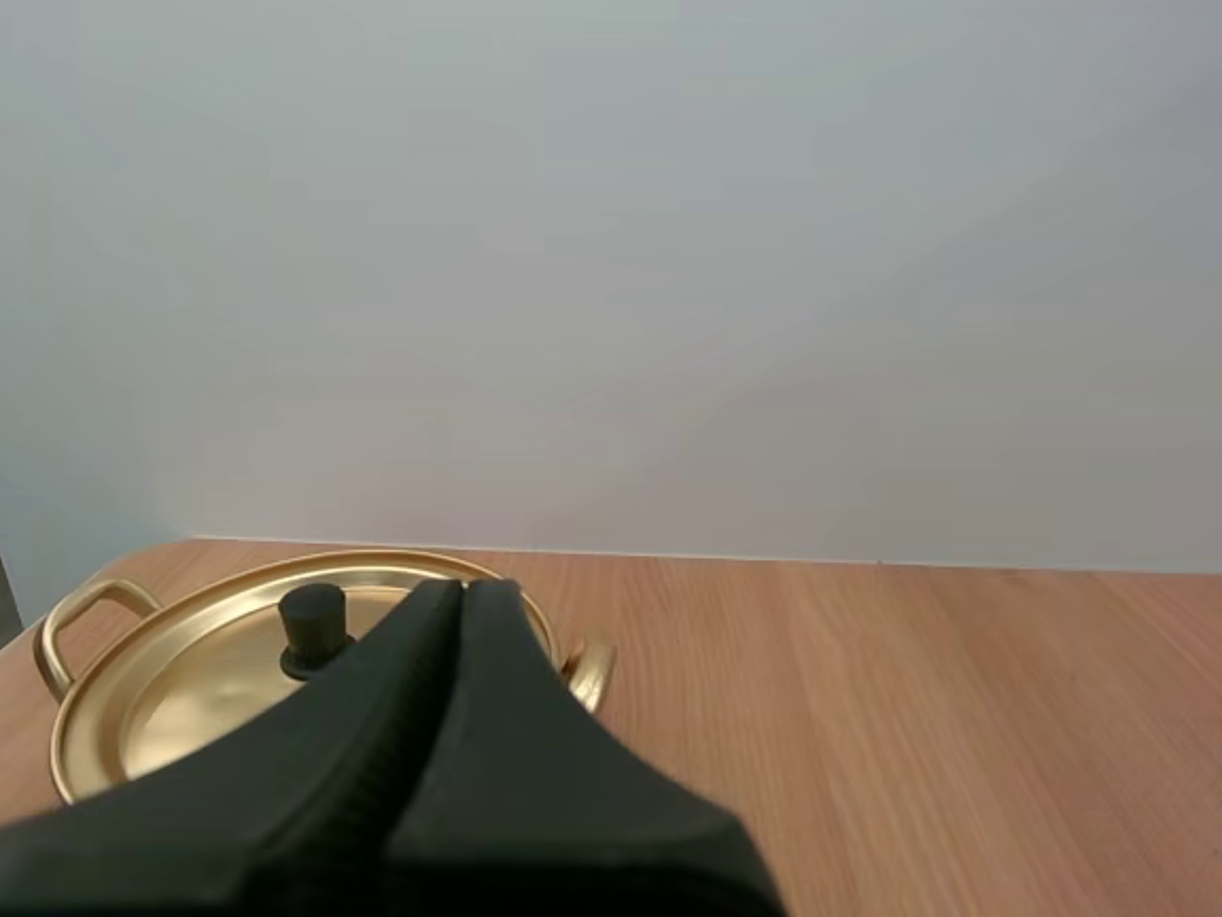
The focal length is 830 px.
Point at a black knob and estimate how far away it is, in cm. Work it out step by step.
Location: (312, 623)
Endpoints: (286, 633), (347, 630)
Span in the image = √((347 − 286)² + (633 − 630)²) = 61 px
Actual span ≈ 2.1 cm
Distance from the camera = focal length × actual span ÷ span in the image = 830 × 2.1 ÷ 61 = 28.6 cm
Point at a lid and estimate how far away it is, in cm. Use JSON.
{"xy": [206, 673], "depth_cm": 29.8}
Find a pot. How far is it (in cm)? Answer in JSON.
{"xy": [73, 733], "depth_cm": 26.4}
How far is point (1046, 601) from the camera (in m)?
0.447
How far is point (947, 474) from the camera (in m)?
0.471
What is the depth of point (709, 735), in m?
0.360
